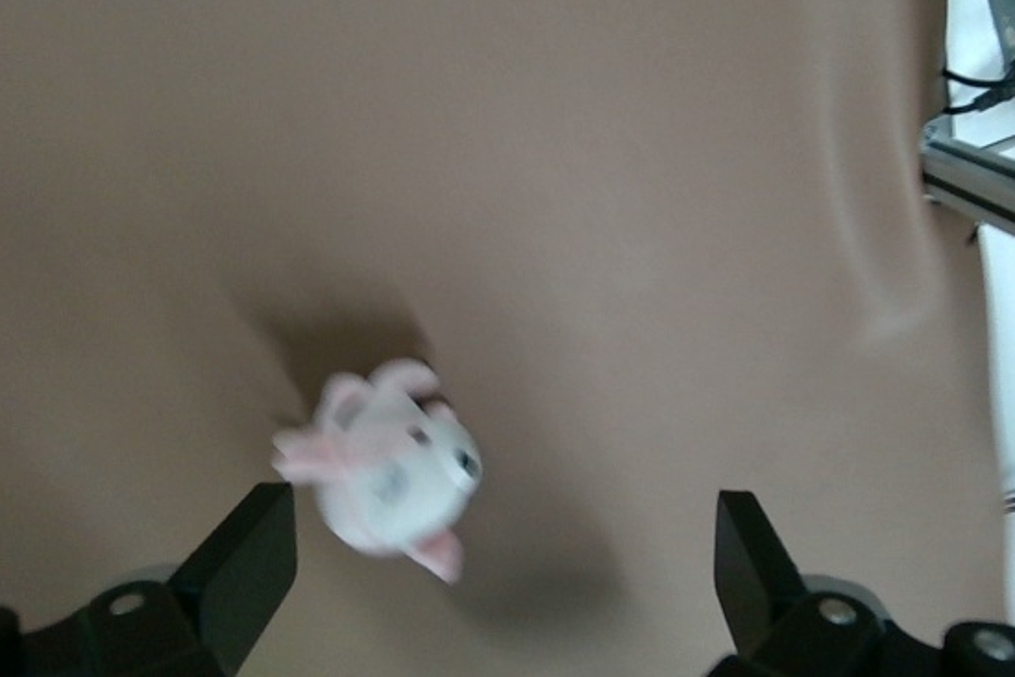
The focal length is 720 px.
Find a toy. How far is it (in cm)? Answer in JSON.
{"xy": [391, 463], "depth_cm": 49.8}
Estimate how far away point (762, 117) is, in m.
0.57
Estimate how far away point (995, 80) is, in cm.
65.8
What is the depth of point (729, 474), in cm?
70.8
